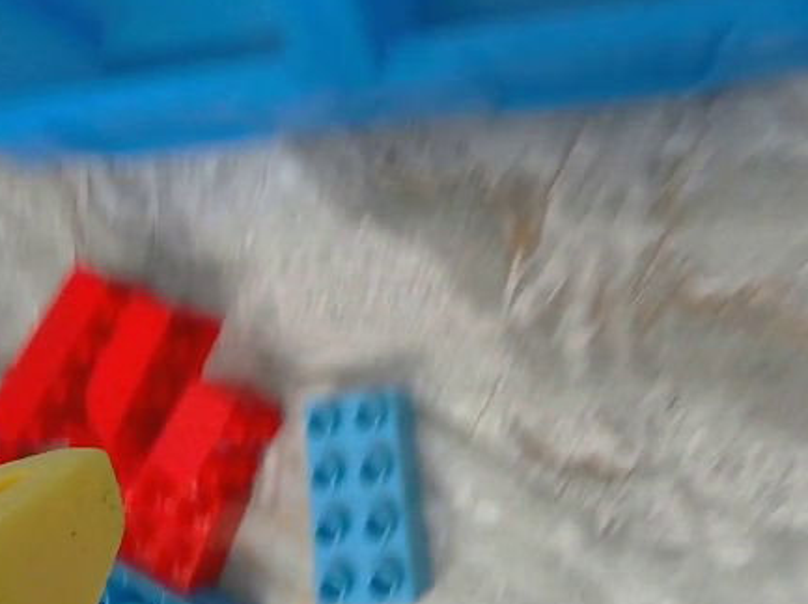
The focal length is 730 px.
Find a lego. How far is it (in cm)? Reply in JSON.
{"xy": [362, 461], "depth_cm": 22.6}
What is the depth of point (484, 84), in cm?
22.4
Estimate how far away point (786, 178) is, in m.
0.237
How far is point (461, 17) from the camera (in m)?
0.281
